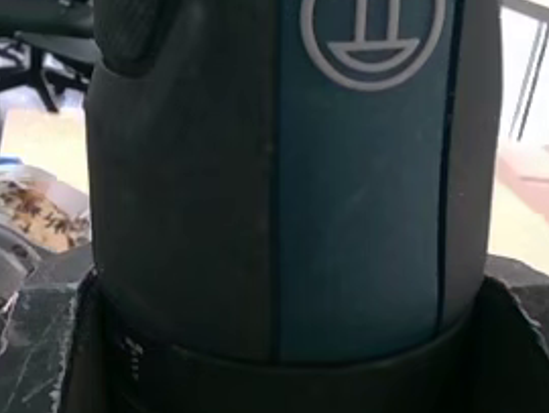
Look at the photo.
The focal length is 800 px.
The camera is separated from pixel (303,45) by 61 mm.
In camera coordinates, pixel (204,407) has a depth of 73 mm.
Relative to the camera, pixel (245,273) sits at a depth of 67 mm.
From where the picture was taken, pixel (261,308) is about 68 mm away.
In this image, the depth of pixel (285,273) is roughly 67 mm.
Pixel (245,273) and pixel (285,273) are 3 mm apart.
